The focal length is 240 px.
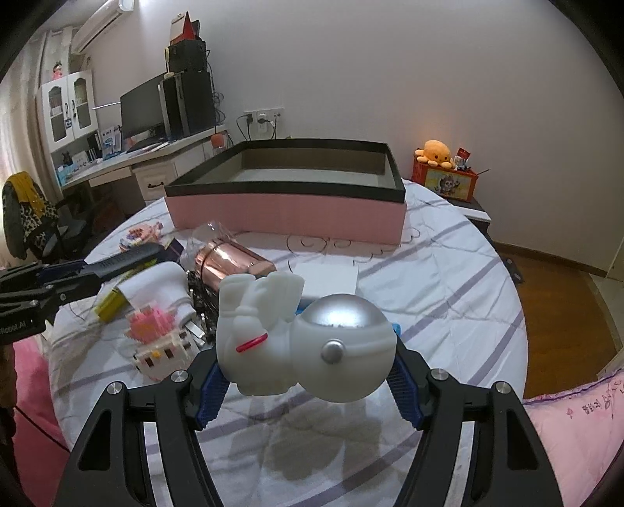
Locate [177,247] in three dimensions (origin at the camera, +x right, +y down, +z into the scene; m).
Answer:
(-0.124, -0.019, 0.207)

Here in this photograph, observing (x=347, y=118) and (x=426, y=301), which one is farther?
(x=347, y=118)

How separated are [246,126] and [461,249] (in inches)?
53.82

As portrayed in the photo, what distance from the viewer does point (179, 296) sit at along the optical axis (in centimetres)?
14.9

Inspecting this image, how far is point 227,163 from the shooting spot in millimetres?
377

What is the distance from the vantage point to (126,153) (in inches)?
44.27

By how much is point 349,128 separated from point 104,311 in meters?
1.298

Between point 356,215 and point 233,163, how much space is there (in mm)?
287

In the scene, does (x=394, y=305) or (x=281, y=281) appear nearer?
(x=281, y=281)

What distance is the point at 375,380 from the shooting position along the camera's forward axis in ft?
0.252

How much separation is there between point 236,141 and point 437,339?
148.6 centimetres

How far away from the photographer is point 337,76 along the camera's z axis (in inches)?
36.69

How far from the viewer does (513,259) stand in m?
1.212

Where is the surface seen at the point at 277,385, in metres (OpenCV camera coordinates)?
(-0.011, 0.045, 0.083)

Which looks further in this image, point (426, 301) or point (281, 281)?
point (426, 301)

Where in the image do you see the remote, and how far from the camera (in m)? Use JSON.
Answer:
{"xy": [133, 254], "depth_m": 0.168}

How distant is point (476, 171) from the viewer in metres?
1.059

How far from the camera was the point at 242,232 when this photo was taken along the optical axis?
0.854ft
